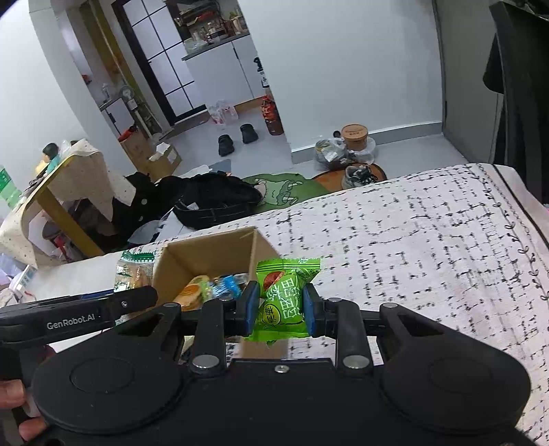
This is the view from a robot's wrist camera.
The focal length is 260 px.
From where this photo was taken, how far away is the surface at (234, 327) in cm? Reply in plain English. Somewhere near 9.1 cm.
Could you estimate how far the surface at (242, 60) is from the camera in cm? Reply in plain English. Depth: 198.9 cm.
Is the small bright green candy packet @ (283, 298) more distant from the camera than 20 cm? no
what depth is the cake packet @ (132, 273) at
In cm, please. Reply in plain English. I'd say 18.9 cm.
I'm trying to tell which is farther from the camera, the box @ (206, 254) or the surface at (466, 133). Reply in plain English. The surface at (466, 133) is further.
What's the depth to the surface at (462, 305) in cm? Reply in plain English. The camera is 24.0 cm from the surface at (462, 305).
